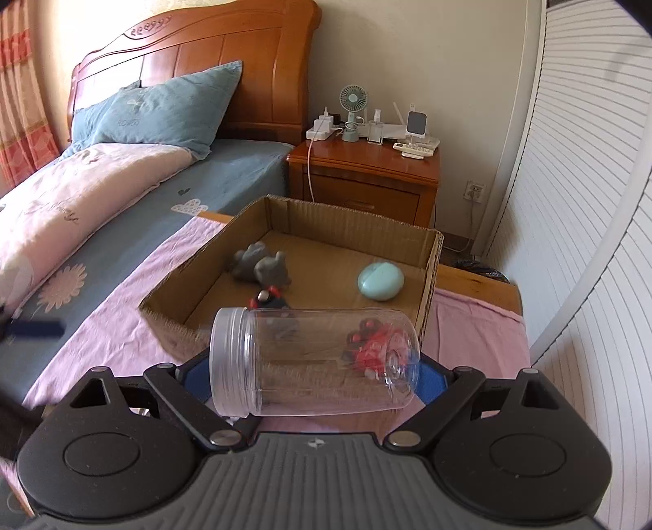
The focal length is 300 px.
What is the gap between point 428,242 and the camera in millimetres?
367

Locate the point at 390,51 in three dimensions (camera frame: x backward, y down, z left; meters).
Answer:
(-0.875, -0.856, -0.277)

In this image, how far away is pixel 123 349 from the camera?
1.006 ft

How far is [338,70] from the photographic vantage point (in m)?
0.976

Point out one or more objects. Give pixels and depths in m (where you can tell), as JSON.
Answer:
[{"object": "clear plastic jar", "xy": [314, 363]}, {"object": "wooden nightstand", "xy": [366, 171], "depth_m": 0.845}]

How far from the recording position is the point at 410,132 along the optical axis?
0.884 metres

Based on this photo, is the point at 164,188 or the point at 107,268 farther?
the point at 164,188

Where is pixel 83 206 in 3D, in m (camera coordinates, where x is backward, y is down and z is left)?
(-0.572, -0.185, 0.574)

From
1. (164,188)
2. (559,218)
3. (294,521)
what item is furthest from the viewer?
(164,188)

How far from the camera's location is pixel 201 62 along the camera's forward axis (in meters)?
0.957

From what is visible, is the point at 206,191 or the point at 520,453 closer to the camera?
the point at 520,453

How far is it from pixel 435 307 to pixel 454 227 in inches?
42.46

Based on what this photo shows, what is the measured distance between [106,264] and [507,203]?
1.355 m

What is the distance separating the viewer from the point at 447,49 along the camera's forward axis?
0.795m

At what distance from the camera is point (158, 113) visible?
2.862 feet

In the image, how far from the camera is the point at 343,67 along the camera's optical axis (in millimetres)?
961

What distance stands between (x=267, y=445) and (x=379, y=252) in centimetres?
37.3

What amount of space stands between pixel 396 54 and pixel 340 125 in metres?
0.373
